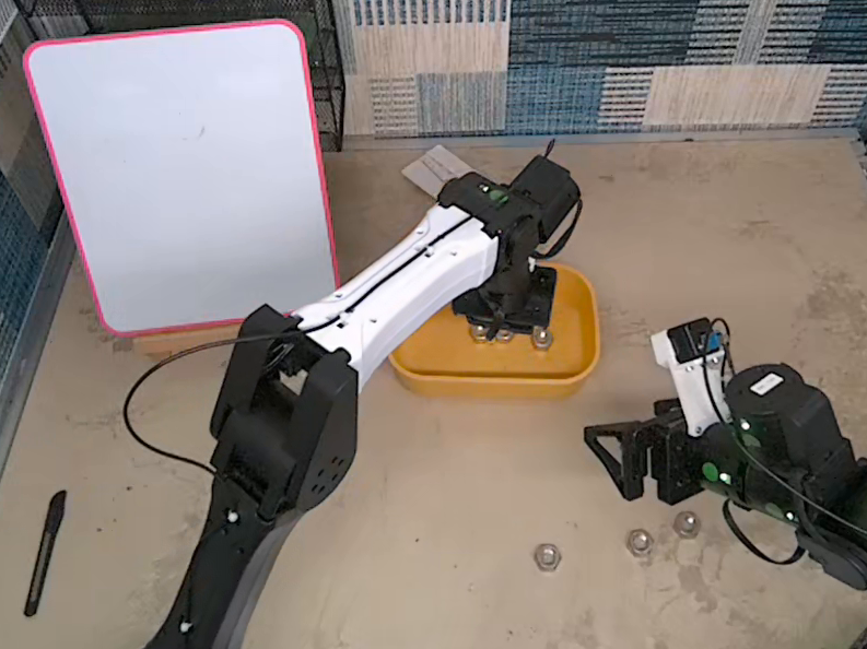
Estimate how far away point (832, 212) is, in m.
1.15
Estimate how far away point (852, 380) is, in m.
0.98
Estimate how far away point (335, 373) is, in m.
0.55
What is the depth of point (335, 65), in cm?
114.5
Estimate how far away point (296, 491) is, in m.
0.57
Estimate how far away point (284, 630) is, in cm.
81.3
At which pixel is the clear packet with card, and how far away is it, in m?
(431, 173), 1.180 m
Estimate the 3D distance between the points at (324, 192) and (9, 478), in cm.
47.2
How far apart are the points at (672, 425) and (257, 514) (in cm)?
34.1
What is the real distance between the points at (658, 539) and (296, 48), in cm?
63.3
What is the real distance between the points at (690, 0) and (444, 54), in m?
0.34
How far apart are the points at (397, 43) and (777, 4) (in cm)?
51.1
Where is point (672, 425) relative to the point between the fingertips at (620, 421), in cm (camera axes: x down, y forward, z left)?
-2.1, -10.1, -2.3
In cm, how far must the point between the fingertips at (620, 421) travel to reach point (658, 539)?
17.0
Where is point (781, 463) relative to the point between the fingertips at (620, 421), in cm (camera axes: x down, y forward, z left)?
-1.5, -19.0, -7.8
